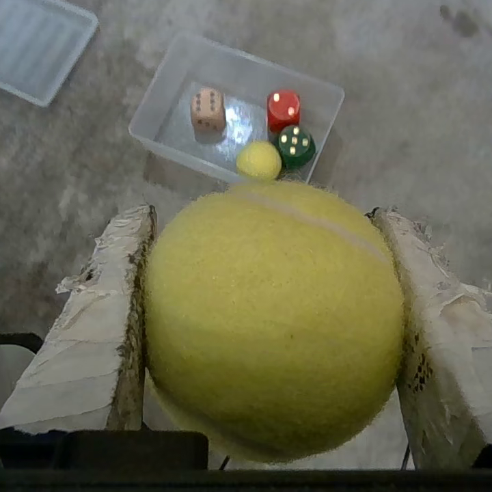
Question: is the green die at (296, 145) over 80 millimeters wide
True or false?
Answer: false

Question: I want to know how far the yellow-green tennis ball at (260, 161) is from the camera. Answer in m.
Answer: ~0.612 meters

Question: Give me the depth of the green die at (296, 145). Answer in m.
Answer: ~0.618 meters

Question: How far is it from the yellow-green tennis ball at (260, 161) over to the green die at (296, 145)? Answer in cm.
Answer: ~5.7 centimeters

